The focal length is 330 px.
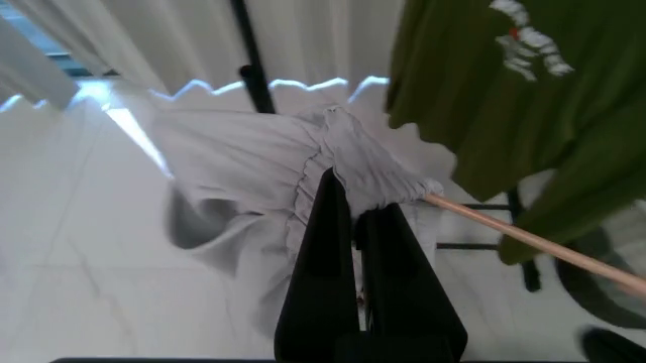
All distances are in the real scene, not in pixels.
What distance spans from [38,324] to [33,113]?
3.270 ft

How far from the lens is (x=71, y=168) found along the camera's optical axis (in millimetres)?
1372

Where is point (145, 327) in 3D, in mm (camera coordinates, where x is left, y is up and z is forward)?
(583, -478, 1074)

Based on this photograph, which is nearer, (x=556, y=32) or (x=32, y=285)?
(x=556, y=32)

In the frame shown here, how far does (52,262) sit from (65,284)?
111 millimetres

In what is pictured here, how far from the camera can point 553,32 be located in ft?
1.306

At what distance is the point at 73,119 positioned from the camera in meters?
1.487

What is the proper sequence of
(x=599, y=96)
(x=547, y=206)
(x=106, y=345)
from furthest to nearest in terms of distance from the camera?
(x=106, y=345)
(x=547, y=206)
(x=599, y=96)

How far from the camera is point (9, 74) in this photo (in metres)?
1.316

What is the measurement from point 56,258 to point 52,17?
90.2 centimetres

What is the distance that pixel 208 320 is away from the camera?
1076 millimetres

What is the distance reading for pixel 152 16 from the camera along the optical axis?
3.898 feet

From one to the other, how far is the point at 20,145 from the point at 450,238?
6.102ft

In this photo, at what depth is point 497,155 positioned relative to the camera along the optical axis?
593 mm

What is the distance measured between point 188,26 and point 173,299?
3.251 feet

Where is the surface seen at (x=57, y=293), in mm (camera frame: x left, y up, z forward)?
(933, -390, 1137)

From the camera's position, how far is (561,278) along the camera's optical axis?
40.74 inches

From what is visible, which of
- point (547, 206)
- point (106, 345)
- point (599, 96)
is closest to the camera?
point (599, 96)

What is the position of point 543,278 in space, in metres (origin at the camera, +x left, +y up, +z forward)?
(-0.723, -0.310, 1.054)

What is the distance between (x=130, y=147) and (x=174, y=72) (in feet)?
1.248

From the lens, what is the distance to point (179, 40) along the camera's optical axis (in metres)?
1.280

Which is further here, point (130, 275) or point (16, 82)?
point (16, 82)
